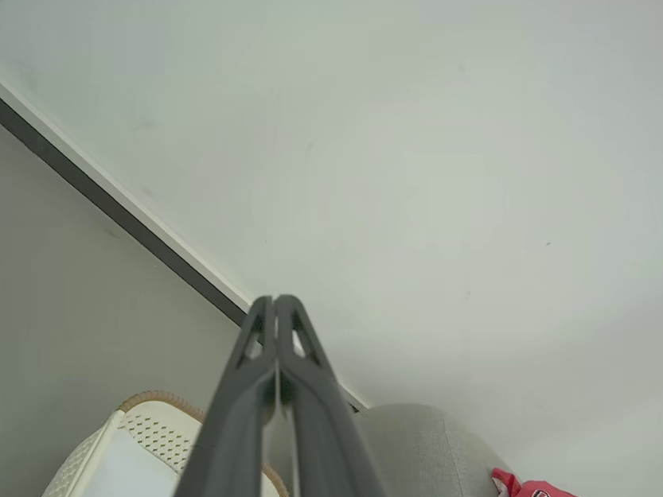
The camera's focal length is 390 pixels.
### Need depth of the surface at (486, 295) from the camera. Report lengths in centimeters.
81.7

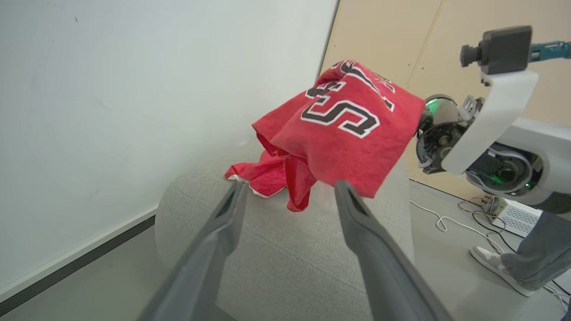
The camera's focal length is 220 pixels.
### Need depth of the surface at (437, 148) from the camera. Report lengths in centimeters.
19.7

